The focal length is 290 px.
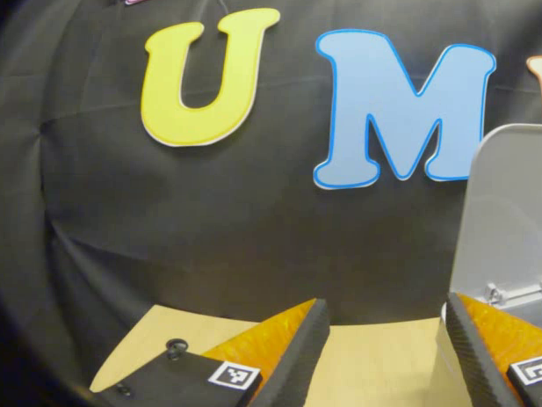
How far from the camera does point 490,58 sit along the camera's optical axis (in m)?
0.337

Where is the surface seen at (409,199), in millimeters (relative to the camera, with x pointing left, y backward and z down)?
(-238, -443, -6)

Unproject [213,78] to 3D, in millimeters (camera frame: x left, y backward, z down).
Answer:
(128, -476, -249)

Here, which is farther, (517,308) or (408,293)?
(408,293)

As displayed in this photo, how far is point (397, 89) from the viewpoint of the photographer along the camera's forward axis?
39.8cm

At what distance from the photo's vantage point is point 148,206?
1.875 feet

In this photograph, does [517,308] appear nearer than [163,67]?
Yes

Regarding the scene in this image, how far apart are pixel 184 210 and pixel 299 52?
395 millimetres

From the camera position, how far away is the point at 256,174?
49.6 centimetres

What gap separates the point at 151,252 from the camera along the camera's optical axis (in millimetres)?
607

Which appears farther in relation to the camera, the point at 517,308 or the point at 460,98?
the point at 460,98

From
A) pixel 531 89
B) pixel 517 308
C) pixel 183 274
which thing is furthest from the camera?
pixel 183 274

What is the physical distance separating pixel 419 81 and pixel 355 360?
0.613 meters

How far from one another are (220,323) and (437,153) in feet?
2.099

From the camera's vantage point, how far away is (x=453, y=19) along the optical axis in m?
0.341

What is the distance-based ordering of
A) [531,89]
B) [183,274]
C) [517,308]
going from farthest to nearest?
[183,274], [531,89], [517,308]

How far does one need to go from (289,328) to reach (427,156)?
1.379 feet

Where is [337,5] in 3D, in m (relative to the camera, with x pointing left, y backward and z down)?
(-0.084, -0.396, -0.414)

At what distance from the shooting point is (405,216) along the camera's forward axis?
1.485ft

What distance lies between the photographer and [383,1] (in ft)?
1.218

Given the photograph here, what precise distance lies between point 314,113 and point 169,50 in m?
0.359

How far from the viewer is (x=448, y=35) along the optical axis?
353 millimetres

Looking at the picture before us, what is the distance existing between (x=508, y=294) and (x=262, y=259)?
426 mm
